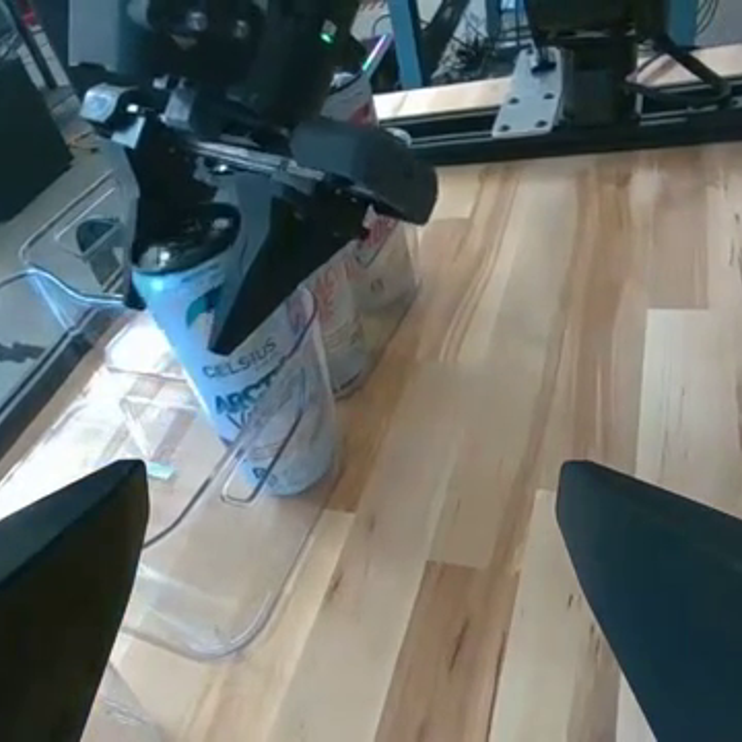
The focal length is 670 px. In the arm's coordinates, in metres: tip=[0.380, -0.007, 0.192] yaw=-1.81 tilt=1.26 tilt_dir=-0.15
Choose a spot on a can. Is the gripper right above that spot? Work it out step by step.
Can: at (277, 357)
Where the gripper would land: below the picture
Gap right in the picture: about -0.050 m
Gap up in the picture: about 0.176 m
Picture right, in the arm's axes = (cos(yaw), sin(yaw)) = (cos(-1.81), sin(-1.81)) = (-0.237, -0.972)
Picture up, in the arm's axes = (-sin(yaw), cos(yaw)) = (0.972, -0.237)
Move = gap right * picture right + gap up * picture up = -0.050 * (-0.237, -0.972) + 0.176 * (0.972, -0.237) = (0.183, 0.007) m
Goal = tip + move = (0.380, -0.007) + (0.183, 0.007) = (0.563, 0.000) m
Distance to move = sqrt(0.183^2 + 0.007^2) = 0.183 m
Lined up (within 0.02 m)? 0.183 >= 0.02, so no
